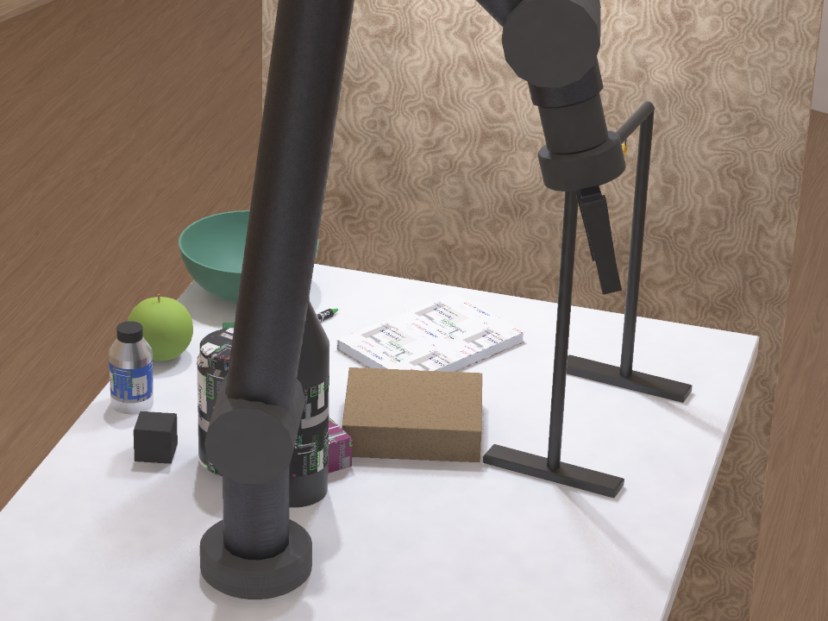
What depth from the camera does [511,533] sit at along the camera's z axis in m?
2.50

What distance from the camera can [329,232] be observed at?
3257 mm

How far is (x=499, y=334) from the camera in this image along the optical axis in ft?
9.40

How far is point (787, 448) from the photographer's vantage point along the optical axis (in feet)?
13.44

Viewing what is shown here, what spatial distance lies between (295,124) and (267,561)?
1.618 feet

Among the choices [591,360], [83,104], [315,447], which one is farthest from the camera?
[83,104]

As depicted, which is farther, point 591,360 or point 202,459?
point 591,360

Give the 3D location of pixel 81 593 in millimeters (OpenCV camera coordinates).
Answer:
(-343, 292, 2384)

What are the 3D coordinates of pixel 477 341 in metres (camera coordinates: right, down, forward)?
(0.078, 0.039, 2.847)

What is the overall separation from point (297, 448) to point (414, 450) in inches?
7.00

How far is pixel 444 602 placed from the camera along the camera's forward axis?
238.9cm

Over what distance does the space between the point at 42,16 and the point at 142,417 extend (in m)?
3.38

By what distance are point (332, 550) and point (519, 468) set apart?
0.861 ft

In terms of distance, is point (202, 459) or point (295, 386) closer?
point (295, 386)

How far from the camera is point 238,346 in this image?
228.1cm

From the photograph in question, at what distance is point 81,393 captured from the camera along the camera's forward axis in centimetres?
419.2

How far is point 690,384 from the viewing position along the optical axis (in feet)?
9.19
